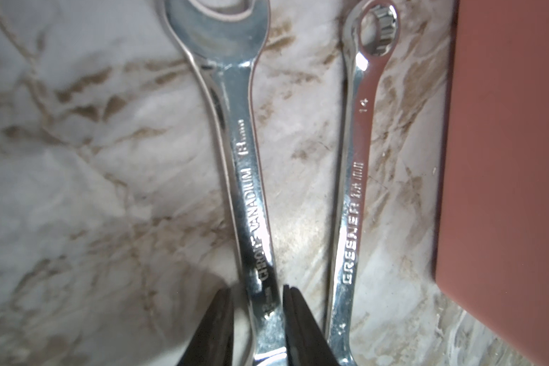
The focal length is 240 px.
Along the line the hand is pointing, how far ahead of the fingertips does the wrench @ <221, 40> lie?
A) 0.026 m
B) 0.056 m
C) 0.120 m
Answer:
A
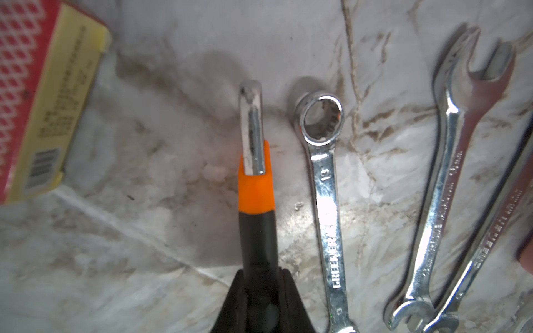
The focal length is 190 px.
Along the line the hand is pointing, how far ahead of the fingertips does the thin wrench @ <450, 301> lie in m?
Answer:
0.018 m
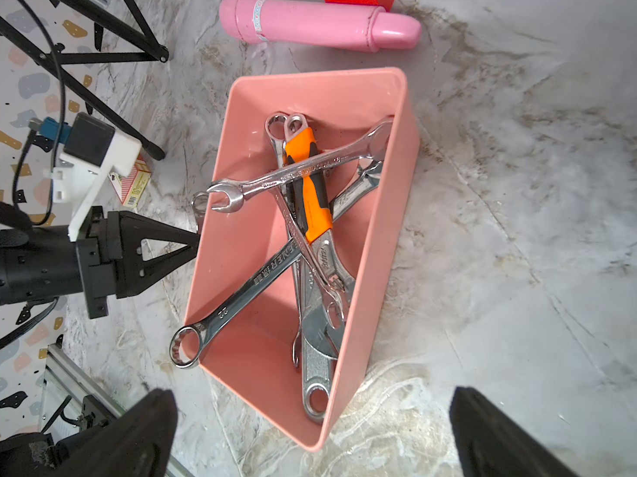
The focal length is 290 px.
Along the line the hand is pointing, how far ahead of the fingertips does the storage box @ <345, 99> lie?
A) 0.182 m
B) 0.394 m
C) 0.852 m
D) 1.841 m
Answer:
A
